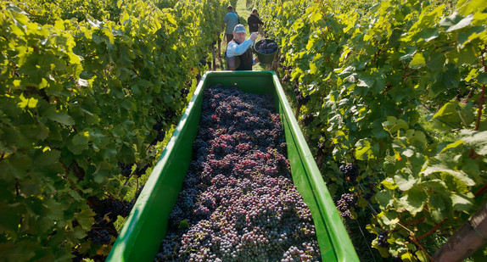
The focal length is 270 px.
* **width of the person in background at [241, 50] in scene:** 0.59 meters
